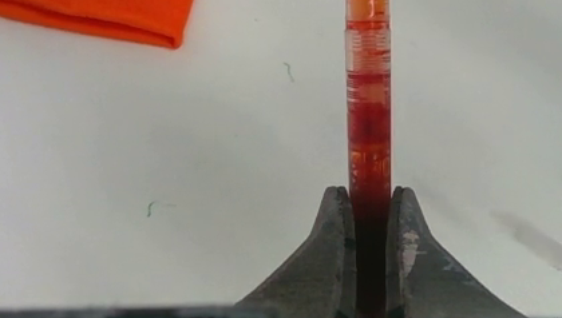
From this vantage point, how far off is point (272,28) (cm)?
43.6 cm
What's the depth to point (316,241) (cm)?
10.7 cm
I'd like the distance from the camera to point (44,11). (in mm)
404 mm
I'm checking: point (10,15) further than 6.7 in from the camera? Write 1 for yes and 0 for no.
1
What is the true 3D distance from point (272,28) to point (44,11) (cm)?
15.0 cm
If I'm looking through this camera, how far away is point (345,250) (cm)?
10.1 cm
